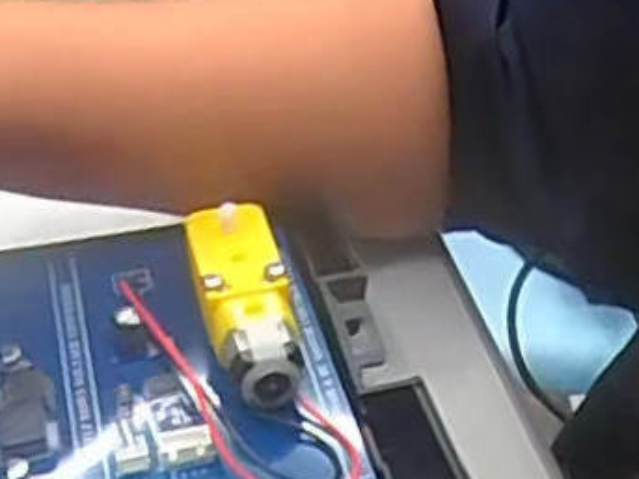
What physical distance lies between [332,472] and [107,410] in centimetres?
6.1

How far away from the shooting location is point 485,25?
32.7cm

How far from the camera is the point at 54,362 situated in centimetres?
30.8

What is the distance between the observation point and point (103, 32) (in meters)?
0.308

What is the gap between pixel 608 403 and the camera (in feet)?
1.279

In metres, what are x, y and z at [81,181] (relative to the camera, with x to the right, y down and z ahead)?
(-0.067, -0.016, 0.325)

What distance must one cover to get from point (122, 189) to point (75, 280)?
1.15 inches

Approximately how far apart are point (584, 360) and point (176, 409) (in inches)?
18.54

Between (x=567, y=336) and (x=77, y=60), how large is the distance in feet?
1.608

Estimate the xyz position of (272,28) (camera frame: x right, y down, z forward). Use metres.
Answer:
(-0.013, -0.061, 0.332)

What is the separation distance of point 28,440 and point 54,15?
111mm

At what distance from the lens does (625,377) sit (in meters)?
0.376

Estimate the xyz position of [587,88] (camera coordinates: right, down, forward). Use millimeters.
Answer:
(69, -39, 292)

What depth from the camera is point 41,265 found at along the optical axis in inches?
12.90

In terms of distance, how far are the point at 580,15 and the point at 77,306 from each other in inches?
6.22

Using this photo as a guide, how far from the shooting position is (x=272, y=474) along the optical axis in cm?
28.6

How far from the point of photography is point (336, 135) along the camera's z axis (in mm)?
357

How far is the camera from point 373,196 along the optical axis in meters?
0.376
